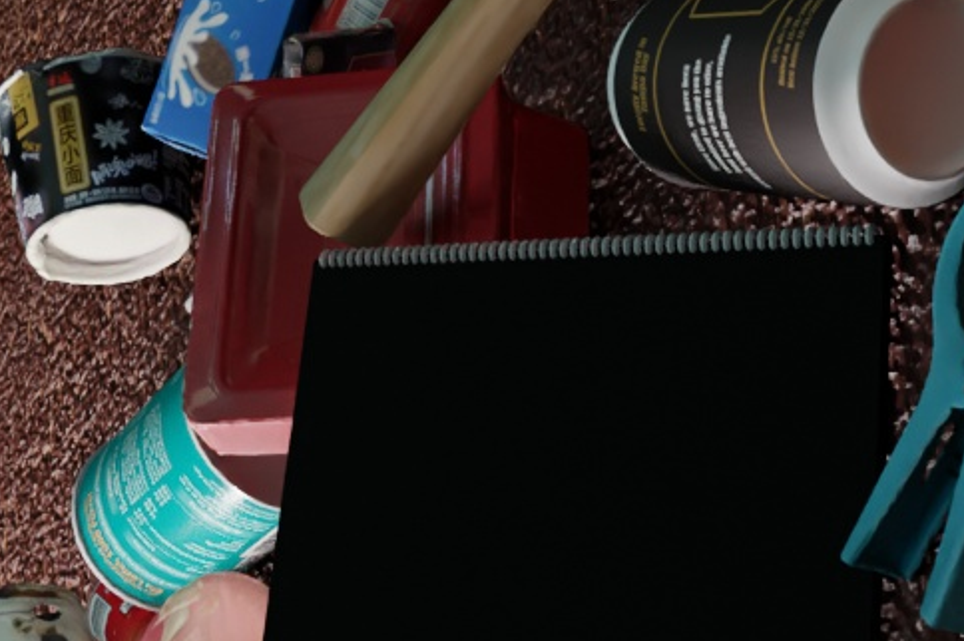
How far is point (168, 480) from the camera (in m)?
0.85
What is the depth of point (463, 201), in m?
0.68
